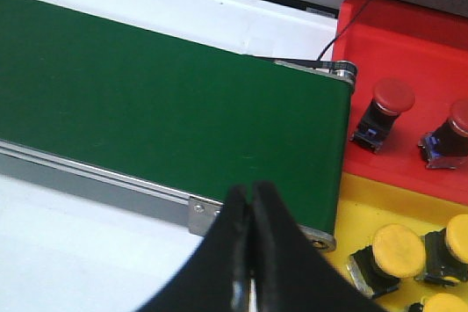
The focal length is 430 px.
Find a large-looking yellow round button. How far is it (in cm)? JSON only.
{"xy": [399, 250], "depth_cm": 30.5}
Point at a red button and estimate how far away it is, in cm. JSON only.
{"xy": [394, 96], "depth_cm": 38.8}
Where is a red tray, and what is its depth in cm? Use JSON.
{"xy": [399, 39], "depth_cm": 54.2}
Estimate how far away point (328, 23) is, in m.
0.551
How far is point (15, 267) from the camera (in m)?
0.345
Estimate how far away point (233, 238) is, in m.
0.084
